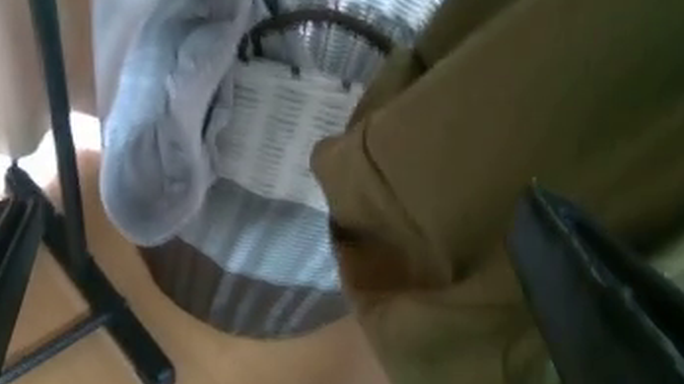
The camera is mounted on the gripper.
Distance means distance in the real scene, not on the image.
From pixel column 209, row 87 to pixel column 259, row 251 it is 24.9 centimetres.
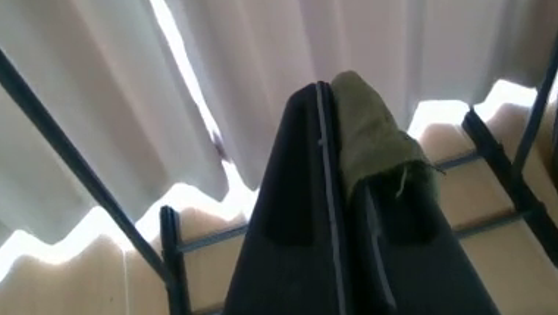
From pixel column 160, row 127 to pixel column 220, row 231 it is 28.7 centimetres.
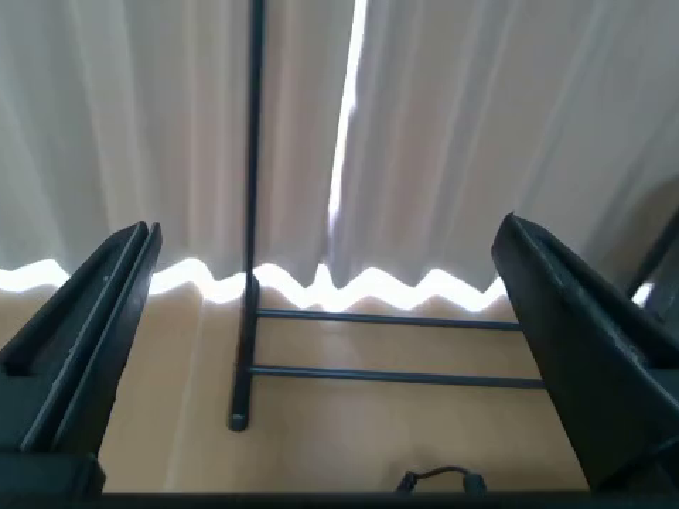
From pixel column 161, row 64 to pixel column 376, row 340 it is 70.1 centimetres.
